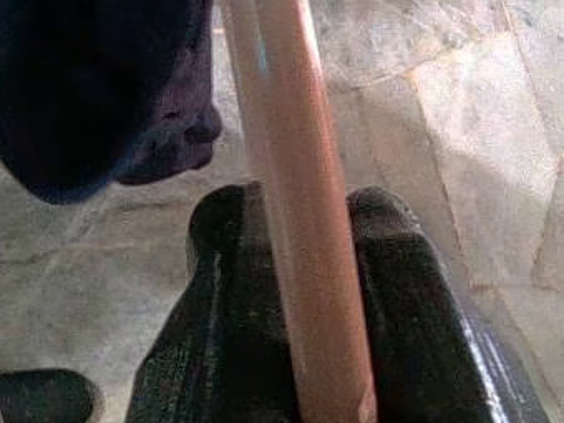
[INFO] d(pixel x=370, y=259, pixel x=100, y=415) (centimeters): 66.3
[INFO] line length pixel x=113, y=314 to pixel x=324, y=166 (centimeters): 67.0
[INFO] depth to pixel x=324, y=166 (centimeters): 5.7
